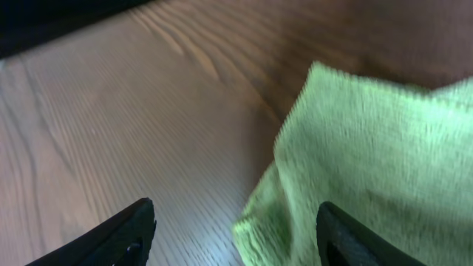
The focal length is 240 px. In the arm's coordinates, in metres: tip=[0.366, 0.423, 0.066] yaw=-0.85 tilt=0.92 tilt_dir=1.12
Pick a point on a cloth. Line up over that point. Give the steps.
Cloth: at (397, 188)
Going straight down, the gripper lands at: (283, 224)
Gap right in the image ≈ 0.062 m
Gap up in the image ≈ 0.013 m
Image right, in the arm's axes = (cos(yaw), sin(yaw)) = (cos(-0.85), sin(-0.85)) = (0.660, -0.751)
Image up, in the arm's axes = (-sin(yaw), cos(yaw)) = (0.751, 0.660)
Move = gap right · image right + gap up · image up = 0.062 · (0.660, -0.751) + 0.013 · (0.751, 0.660) = (0.051, -0.038) m
Target = tip + move = (0.366, 0.423) + (0.051, -0.038) = (0.417, 0.385) m
Distance to move = √(0.051² + (-0.038)²) = 0.064 m
Lined up before moving (within 0.02 m)? 0.064 ≥ 0.02, so no
